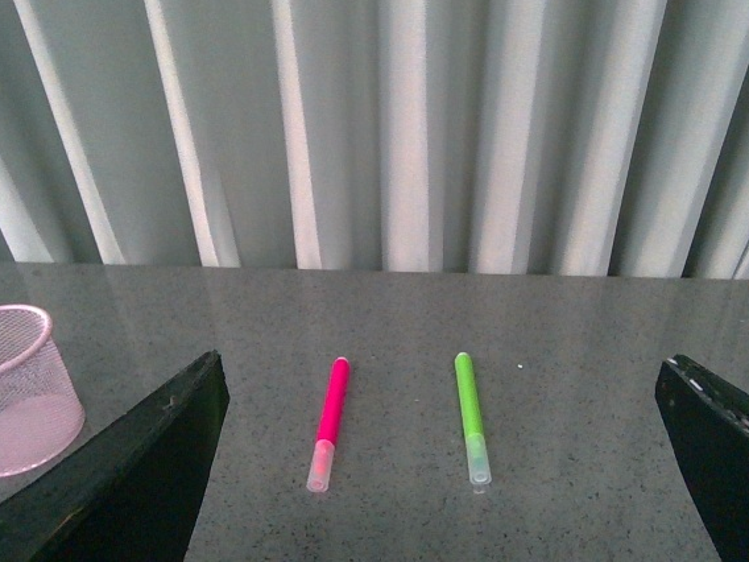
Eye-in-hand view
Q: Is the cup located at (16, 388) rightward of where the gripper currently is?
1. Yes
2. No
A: 2
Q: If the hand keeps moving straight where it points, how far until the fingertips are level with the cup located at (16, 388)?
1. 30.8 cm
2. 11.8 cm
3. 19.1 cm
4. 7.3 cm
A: 3
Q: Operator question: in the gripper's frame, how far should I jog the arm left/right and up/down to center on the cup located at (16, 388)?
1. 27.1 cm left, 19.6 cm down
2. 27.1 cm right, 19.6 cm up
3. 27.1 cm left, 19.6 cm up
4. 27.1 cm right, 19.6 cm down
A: 1
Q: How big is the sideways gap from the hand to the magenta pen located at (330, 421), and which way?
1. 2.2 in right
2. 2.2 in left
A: 2
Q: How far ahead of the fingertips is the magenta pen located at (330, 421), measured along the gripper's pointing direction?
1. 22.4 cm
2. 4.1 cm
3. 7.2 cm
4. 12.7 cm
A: 1
